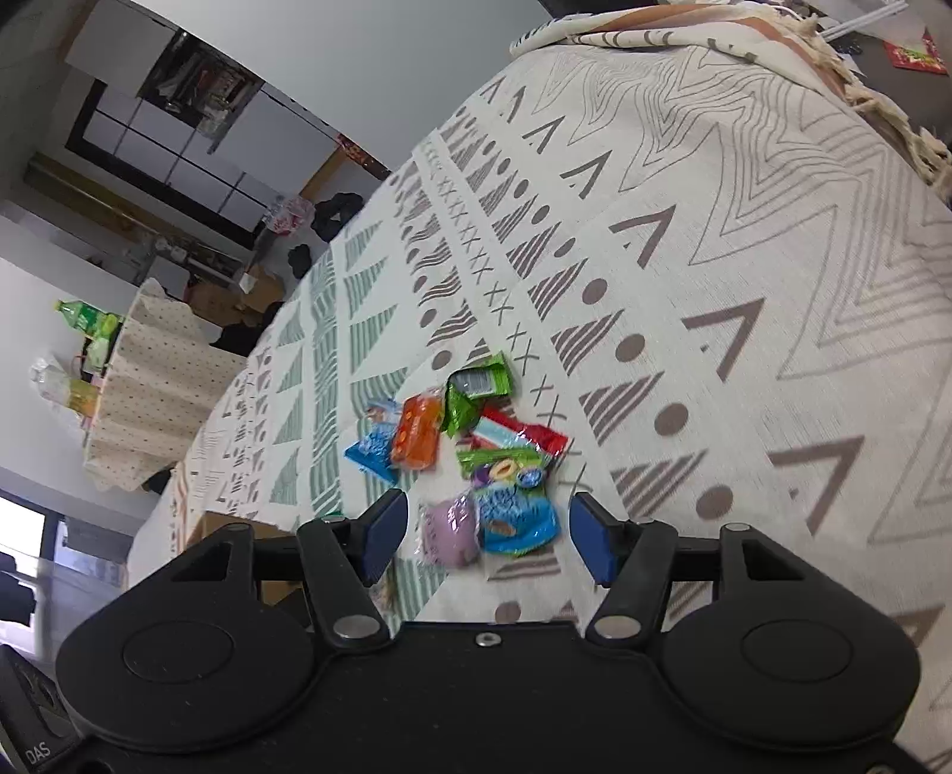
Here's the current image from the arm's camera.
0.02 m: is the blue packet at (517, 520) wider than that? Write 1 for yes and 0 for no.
1
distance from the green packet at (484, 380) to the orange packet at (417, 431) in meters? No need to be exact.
0.06 m
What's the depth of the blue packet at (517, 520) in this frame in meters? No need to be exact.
0.22 m
